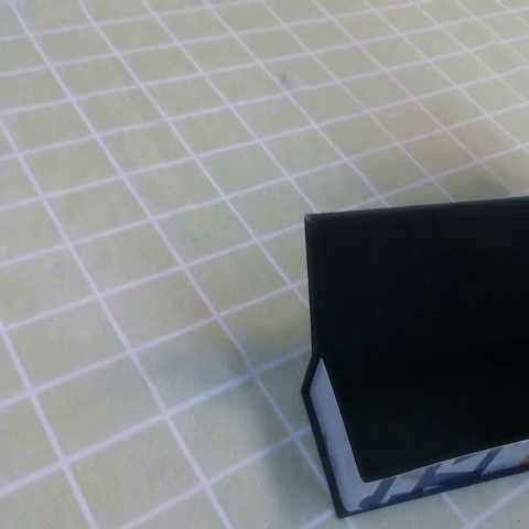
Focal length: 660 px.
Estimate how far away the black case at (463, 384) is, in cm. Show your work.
Real size: about 13.4 cm
Endpoints: (440, 205), (476, 482)
Size in the image = sqrt((476 - 440)^2 + (482 - 205)^2) = 279 px
Distance from the camera = focal length * real size / size in the image = 660 * 13.4 / 279 = 31.7 cm
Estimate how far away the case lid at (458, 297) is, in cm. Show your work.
Real size: about 7.3 cm
Endpoints: (451, 204), (463, 350)
Size in the image = sqrt((463 - 451)^2 + (350 - 204)^2) = 146 px
Distance from the camera = focal length * real size / size in the image = 660 * 7.3 / 146 = 33.0 cm
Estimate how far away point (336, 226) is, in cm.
29.7
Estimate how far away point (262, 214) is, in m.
0.413
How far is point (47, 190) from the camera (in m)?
0.395
